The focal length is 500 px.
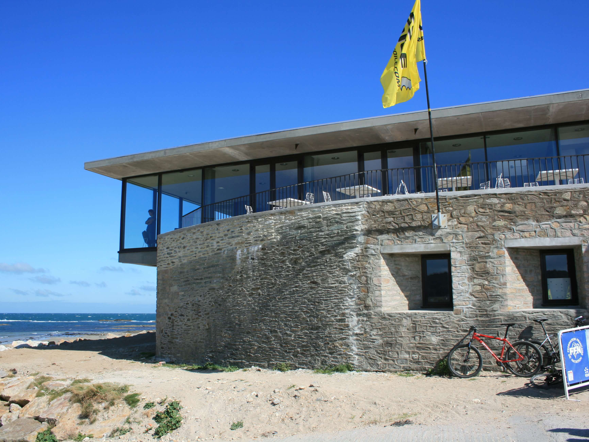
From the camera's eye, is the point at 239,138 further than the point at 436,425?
Yes

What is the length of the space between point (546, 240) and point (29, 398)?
1121 cm

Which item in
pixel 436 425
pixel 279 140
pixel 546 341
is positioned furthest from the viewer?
pixel 279 140

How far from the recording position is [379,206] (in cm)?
1072

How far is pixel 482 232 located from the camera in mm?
9952

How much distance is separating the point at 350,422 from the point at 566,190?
6.08 meters

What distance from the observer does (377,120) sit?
1257 cm

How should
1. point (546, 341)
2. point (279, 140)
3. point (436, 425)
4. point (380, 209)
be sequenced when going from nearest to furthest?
point (436, 425) → point (546, 341) → point (380, 209) → point (279, 140)

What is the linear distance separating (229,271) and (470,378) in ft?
20.2

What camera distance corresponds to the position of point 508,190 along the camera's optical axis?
32.7 ft

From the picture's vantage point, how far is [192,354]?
13.0 meters

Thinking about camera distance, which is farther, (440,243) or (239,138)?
(239,138)

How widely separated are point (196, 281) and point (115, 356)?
4370 mm

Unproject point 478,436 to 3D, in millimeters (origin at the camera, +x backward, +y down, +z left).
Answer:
(-6182, 2644, -2253)

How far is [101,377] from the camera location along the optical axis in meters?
11.9

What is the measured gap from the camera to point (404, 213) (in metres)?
10.5

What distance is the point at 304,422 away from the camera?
26.2 ft

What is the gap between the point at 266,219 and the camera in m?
12.1

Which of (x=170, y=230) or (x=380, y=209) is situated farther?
(x=170, y=230)

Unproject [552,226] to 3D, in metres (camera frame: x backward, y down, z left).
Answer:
(-9.68, 0.10, -4.94)

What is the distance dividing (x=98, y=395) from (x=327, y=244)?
18.6ft

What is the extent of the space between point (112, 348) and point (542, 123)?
14981 millimetres

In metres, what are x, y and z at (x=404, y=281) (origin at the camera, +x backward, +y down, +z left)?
(-10.66, 1.28, -2.33)
